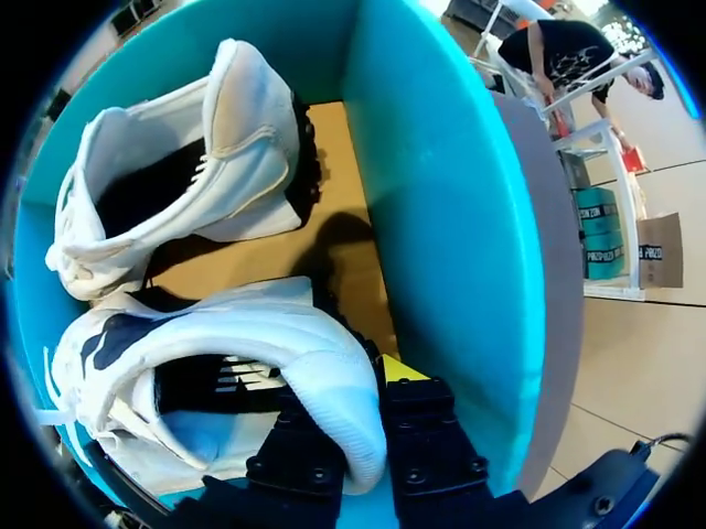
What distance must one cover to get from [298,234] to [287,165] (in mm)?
71

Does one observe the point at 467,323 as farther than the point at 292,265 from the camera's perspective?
No

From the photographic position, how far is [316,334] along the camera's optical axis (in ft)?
0.257

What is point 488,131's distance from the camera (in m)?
0.046

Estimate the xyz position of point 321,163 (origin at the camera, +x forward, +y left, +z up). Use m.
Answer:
(0.170, 0.038, 0.086)

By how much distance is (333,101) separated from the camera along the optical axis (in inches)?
6.66

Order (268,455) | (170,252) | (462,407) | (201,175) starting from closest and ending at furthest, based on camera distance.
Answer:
(268,455)
(201,175)
(462,407)
(170,252)

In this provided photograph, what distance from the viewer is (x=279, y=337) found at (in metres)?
0.072

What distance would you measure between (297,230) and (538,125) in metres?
0.372

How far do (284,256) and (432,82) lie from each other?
14.9 cm

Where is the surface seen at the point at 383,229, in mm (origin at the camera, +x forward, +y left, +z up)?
(153, -10, 27)

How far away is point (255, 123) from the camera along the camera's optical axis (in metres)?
0.065

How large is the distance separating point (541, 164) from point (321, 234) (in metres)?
0.296

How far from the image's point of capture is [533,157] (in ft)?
0.727

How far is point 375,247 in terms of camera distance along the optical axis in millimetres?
180

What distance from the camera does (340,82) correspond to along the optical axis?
14.2 cm

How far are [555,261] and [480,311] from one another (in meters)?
0.257

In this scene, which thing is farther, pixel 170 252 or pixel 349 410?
pixel 170 252

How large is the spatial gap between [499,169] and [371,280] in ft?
0.458

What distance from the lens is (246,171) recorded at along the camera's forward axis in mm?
80

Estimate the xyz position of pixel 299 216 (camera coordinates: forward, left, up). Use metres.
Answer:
(0.154, 0.048, 0.038)

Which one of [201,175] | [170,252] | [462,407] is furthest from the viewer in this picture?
[170,252]

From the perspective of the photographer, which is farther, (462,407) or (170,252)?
(170,252)
